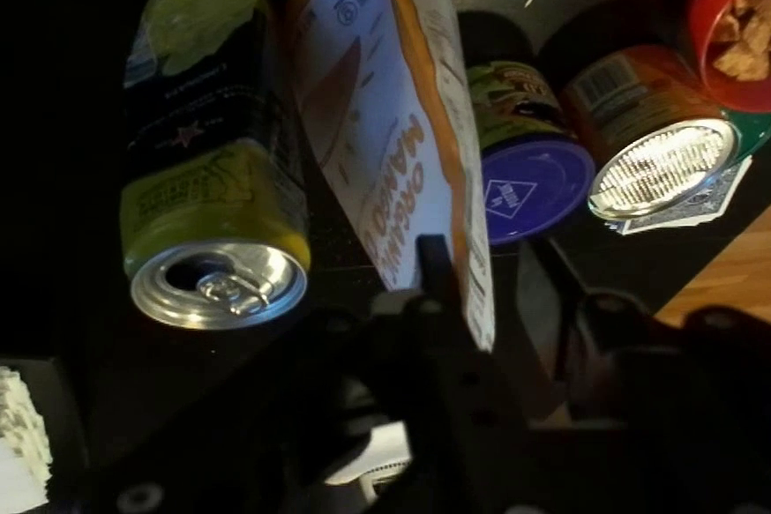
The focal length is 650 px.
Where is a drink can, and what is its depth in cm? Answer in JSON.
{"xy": [213, 161], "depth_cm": 20.2}
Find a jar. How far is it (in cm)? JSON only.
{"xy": [526, 130], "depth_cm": 30.8}
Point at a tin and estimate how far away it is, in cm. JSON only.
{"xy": [632, 117], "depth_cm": 33.3}
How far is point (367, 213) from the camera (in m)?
0.215
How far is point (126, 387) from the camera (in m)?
0.541
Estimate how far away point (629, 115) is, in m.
0.333
